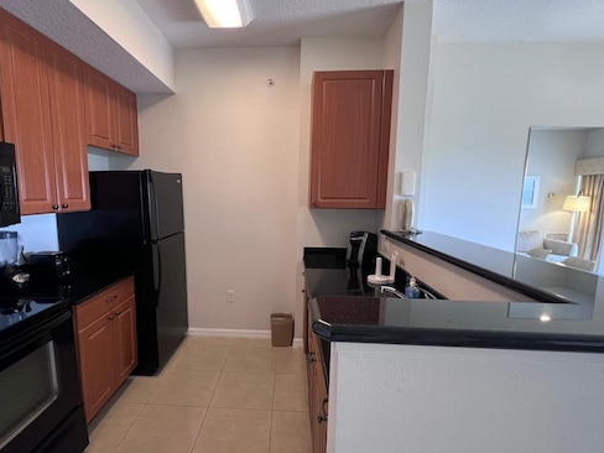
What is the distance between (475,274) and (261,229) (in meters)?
2.04

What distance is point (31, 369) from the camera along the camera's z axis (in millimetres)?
1316

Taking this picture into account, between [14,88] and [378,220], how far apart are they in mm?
2619

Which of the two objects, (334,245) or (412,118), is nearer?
(412,118)

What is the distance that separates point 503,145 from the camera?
10.0 feet

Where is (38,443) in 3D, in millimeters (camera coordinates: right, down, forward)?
(-1216, 1002, 1326)

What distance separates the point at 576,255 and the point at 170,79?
3936mm

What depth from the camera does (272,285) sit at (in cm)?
315

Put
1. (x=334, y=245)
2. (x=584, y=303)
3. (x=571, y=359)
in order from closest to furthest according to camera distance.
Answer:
(x=571, y=359)
(x=584, y=303)
(x=334, y=245)

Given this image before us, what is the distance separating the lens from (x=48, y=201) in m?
1.76

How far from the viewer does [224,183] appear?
9.89ft

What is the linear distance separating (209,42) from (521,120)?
2797 mm

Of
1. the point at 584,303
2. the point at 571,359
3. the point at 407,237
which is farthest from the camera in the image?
the point at 407,237

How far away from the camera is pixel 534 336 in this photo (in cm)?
71

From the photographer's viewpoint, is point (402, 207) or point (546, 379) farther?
point (402, 207)

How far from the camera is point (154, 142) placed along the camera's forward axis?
293 cm

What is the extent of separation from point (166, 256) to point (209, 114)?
137 cm

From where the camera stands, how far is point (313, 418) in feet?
5.51

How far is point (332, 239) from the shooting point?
2.97m

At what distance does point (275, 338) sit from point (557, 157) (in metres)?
2.97

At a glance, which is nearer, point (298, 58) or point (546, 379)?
point (546, 379)

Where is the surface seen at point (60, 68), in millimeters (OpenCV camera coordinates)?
(-1532, -995, 1875)

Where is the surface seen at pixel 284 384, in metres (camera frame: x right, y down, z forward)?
(-0.16, 1.22, 2.44)
